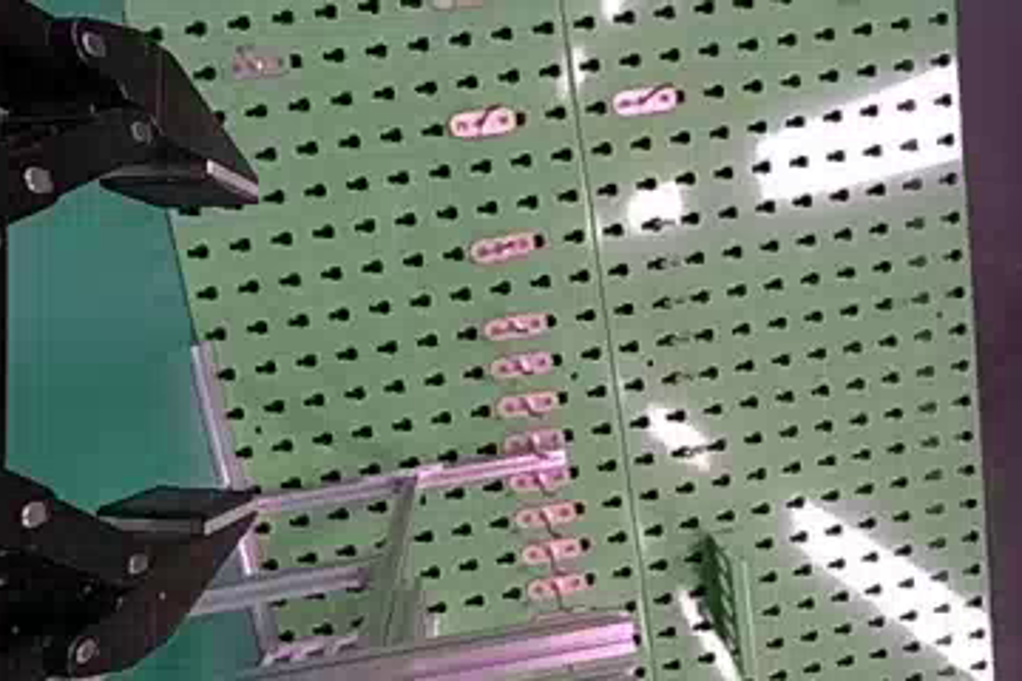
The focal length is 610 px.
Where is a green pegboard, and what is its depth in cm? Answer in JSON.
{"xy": [748, 276], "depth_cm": 78.4}
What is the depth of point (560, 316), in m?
0.77
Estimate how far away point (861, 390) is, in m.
0.82
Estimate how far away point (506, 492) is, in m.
0.79
